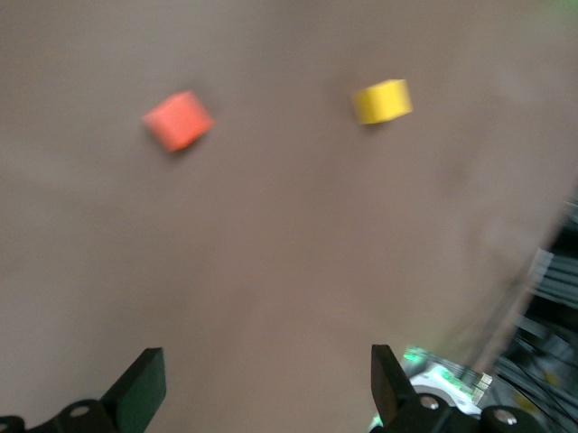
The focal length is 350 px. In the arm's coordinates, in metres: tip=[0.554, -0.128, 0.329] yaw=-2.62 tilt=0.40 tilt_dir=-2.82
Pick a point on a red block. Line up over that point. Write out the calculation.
Red block: pixel (179, 121)
Where the gripper would land: (187, 230)
Offset right in the picture ≈ -0.004 m
Offset up in the picture ≈ 0.140 m
Picture right, in the arm's axes = (cos(yaw), sin(yaw)) = (cos(-2.62), sin(-2.62)) = (-0.867, -0.498)
Picture up, in the arm's axes = (-sin(yaw), cos(yaw)) = (0.498, -0.867)
Move = offset right * picture right + offset up * picture up = -0.004 * (-0.867, -0.498) + 0.140 * (0.498, -0.867) = (0.073, -0.119) m
Goal = tip + move = (0.554, -0.128) + (0.073, -0.119) = (0.627, -0.247) m
Length of the move = sqrt(0.073^2 + (-0.119)^2) = 0.140 m
Lined up to begin with (within 0.02 m)? 0.140 >= 0.02, so no
